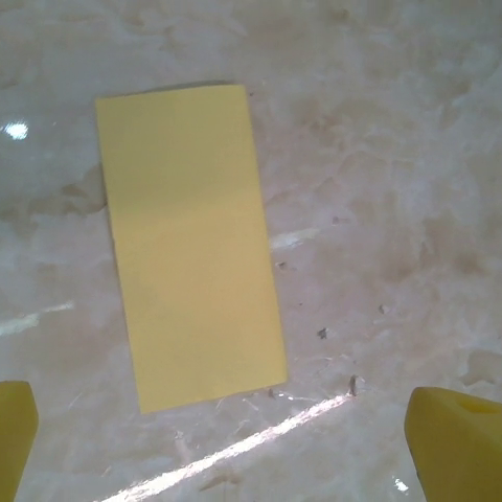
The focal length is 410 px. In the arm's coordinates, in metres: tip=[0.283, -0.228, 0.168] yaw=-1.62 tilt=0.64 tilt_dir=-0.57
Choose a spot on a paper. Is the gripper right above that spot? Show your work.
Paper: pixel (181, 180)
Going straight down, the gripper lands at: (127, 335)
Offset right in the picture ≈ 0.030 m
Offset up in the picture ≈ 0.095 m
Picture right, in the arm's axes = (cos(yaw), sin(yaw)) = (cos(-1.62), sin(-1.62)) = (-0.049, -0.999)
Picture up, in the arm's axes = (-sin(yaw), cos(yaw)) = (0.999, -0.049)
Move = offset right · picture right + offset up · picture up = 0.030 · (-0.049, -0.999) + 0.095 · (0.999, -0.049) = (0.093, -0.035) m
New position = tip + move = (0.283, -0.228) + (0.093, -0.035) = (0.376, -0.263) m
Length of the move = √(0.093² + (-0.035)²) = 0.099 m
Lined up (within 0.02 m)? 0.099 ≥ 0.02, so no
